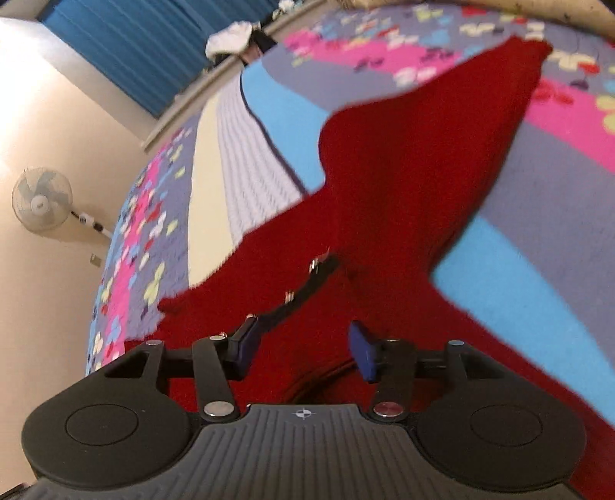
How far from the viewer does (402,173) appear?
225 millimetres

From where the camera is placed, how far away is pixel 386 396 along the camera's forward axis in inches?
2.46

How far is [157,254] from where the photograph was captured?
537 mm

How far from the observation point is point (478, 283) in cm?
16.6

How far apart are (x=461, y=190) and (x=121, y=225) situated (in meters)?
1.102

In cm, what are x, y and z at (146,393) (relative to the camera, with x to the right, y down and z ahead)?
(-3.9, 3.3, 5.7)

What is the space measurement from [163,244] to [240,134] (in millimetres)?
292

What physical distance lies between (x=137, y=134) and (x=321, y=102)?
5.501 ft

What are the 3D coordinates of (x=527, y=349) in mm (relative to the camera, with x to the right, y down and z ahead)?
(132, 54, 125)

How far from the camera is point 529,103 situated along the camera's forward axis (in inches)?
7.71

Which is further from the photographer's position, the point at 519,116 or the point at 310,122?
the point at 310,122

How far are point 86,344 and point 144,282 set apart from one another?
1.232m

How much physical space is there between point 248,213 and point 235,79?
0.983 meters

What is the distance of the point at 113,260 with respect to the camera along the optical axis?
77.5cm

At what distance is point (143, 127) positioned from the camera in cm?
169.4

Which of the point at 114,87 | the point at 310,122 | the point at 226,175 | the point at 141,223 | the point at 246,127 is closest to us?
the point at 310,122

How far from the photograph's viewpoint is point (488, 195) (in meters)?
0.190

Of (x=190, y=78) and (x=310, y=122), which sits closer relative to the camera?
(x=310, y=122)

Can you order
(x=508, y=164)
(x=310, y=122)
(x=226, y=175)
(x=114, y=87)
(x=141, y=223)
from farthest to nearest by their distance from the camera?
(x=114, y=87) → (x=141, y=223) → (x=226, y=175) → (x=310, y=122) → (x=508, y=164)

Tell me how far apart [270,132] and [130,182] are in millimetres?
1639

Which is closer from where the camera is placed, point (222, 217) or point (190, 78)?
point (222, 217)

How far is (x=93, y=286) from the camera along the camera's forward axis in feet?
4.948

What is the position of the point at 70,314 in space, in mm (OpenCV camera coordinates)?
(-1354, 325, 1238)
